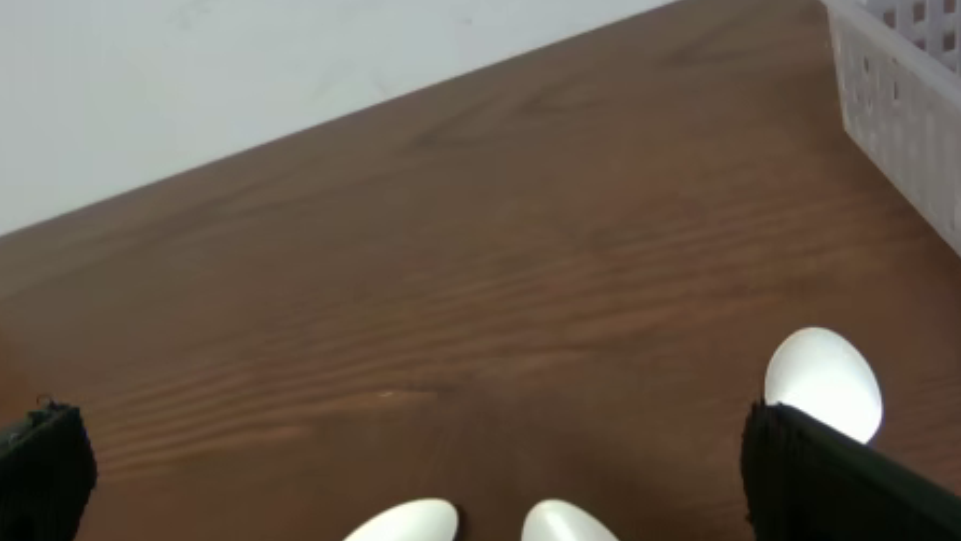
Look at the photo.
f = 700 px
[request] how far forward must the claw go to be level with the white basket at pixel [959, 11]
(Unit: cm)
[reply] approx. 27.0 cm
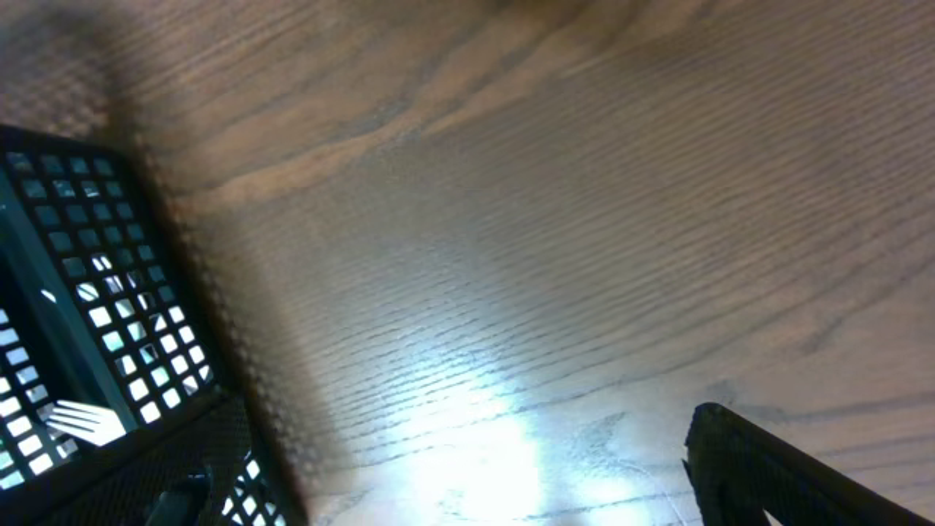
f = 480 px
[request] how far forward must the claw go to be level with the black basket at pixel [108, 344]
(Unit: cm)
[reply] approx. 10.0 cm
